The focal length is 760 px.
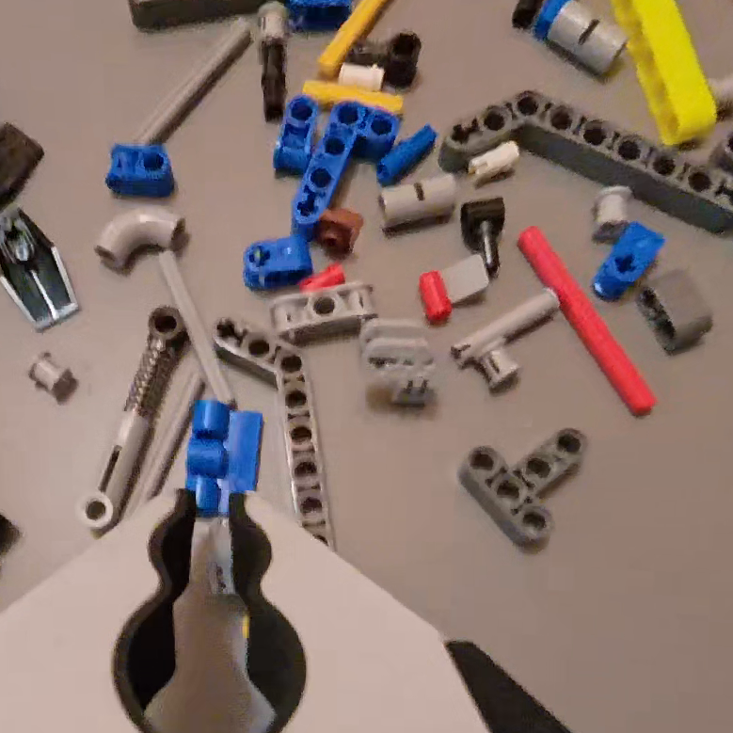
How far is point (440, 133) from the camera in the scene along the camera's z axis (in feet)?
0.674

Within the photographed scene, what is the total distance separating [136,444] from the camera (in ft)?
0.534

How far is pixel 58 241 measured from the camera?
0.611 ft

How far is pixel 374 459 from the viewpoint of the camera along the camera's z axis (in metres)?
0.173

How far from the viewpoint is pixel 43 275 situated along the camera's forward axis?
18.0 cm

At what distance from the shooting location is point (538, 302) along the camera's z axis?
0.185m

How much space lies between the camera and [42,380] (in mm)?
167
